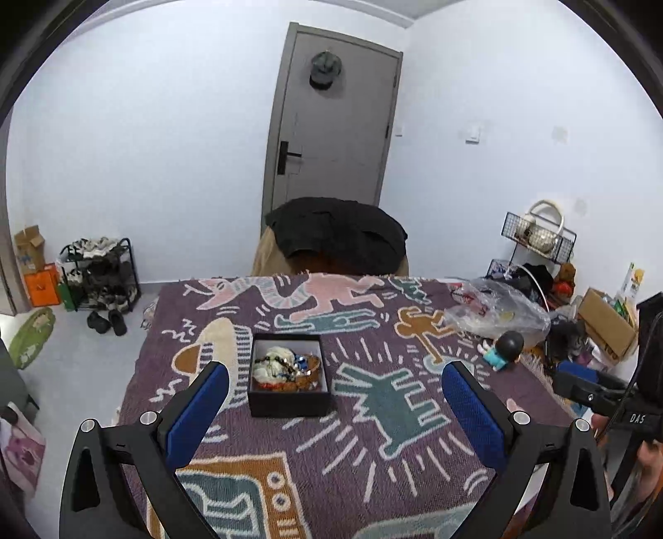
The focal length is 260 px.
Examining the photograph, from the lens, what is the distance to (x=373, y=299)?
0.631 meters

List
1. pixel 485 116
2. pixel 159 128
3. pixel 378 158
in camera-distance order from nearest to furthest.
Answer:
pixel 485 116 < pixel 159 128 < pixel 378 158

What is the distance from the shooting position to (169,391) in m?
0.302

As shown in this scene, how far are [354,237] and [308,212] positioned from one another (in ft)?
0.568

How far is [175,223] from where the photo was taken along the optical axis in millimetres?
1507

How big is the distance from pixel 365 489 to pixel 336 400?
0.476 ft

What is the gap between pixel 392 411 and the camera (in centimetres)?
34.6

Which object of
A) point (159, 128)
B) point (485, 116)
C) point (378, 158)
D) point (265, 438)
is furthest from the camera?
point (378, 158)

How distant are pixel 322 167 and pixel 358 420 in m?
1.696

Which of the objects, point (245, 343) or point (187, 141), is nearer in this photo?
point (245, 343)

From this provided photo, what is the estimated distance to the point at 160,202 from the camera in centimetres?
138.6

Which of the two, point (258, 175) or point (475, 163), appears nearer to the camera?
point (475, 163)

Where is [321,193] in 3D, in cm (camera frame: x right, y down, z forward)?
(-8.8, -68.9, 176.5)

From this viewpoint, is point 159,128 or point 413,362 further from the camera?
point 159,128

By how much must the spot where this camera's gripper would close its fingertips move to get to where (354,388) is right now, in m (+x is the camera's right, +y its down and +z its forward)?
(0.032, 0.122, 0.249)

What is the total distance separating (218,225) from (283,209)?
1.070m

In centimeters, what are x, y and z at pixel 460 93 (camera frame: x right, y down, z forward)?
(69.7, -106.8, 96.2)

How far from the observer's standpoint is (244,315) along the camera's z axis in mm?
502

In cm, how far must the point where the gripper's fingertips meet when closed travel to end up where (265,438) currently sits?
23.5

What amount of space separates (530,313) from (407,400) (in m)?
0.383

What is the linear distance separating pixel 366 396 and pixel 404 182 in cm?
156.8

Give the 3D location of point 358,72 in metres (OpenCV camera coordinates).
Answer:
(0.177, -1.542, 1.336)

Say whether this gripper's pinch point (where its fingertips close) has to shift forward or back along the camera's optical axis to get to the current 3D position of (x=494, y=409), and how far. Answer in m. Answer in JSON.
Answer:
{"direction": "back", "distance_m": 0.060}

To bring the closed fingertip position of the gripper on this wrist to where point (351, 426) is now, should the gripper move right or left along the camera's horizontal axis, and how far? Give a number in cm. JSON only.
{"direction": "right", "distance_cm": 2.4}

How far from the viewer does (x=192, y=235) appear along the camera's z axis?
1.599 metres

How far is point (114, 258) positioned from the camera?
49.59 inches

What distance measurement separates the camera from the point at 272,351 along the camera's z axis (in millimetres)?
371
